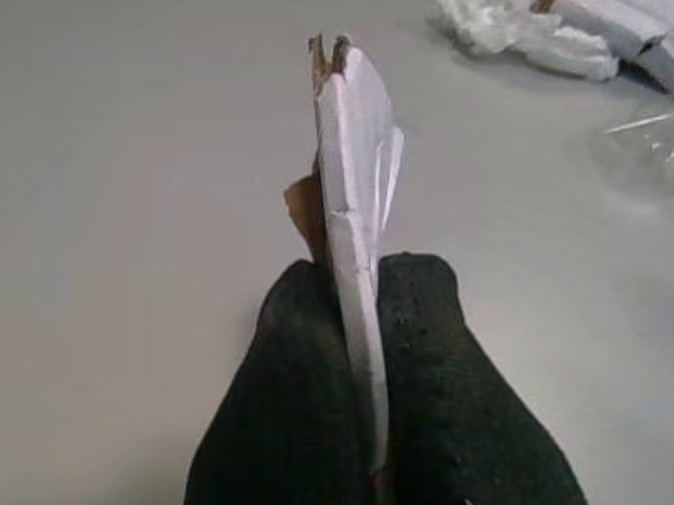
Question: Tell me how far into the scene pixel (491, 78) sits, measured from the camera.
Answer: That's 35.9 cm.

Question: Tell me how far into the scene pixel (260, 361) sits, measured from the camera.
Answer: That's 7.0 cm.

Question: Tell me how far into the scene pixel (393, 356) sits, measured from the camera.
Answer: That's 7.1 cm.

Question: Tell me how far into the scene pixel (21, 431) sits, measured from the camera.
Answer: That's 16.8 cm.

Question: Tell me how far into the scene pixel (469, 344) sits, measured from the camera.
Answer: That's 7.3 cm.

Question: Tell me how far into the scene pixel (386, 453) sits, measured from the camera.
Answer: That's 6.7 cm.

